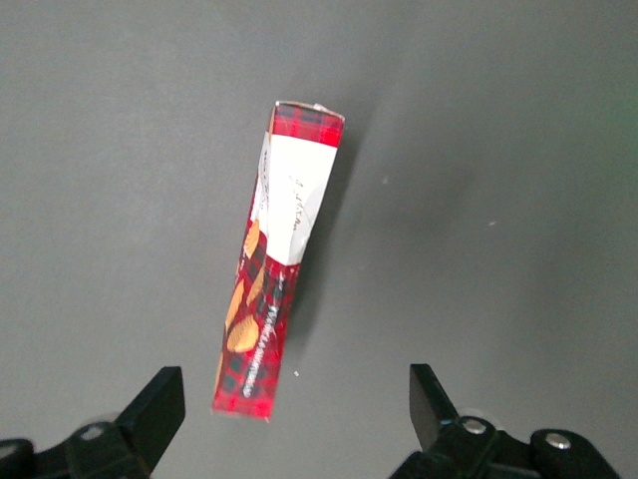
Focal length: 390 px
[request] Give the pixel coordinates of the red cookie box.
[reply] 275,270
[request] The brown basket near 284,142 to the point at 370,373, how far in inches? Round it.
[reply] Can't see any brown basket
